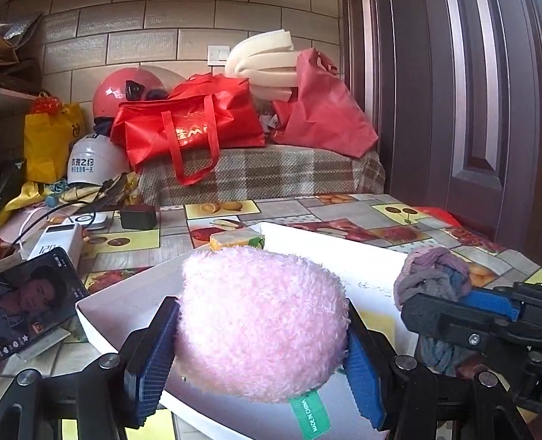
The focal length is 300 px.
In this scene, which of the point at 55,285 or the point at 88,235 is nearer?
the point at 55,285

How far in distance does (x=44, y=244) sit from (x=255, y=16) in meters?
1.114

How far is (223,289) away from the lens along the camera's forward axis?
0.326 ft

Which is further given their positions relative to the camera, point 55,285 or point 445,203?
point 445,203

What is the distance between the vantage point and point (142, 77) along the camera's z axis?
78.4 cm

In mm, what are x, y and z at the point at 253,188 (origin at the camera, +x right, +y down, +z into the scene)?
(-49, -88, 834)

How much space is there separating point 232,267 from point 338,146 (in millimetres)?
788

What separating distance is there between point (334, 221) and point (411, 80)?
0.640 meters

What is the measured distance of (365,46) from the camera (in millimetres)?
914

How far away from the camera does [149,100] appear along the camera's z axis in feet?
2.580

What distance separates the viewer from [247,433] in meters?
0.156

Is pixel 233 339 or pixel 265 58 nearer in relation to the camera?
pixel 233 339

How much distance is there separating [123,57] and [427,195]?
122.7 centimetres

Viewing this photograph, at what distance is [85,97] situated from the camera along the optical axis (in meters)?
0.890

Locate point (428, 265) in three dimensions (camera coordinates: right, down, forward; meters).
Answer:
(0.078, 0.022, 0.132)

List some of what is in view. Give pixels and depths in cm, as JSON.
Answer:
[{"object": "white box", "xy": [212, 420], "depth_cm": 12.5}, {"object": "pink plush", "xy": [260, 323], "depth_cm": 8.9}]

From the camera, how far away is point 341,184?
862mm

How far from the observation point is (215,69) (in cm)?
101.8
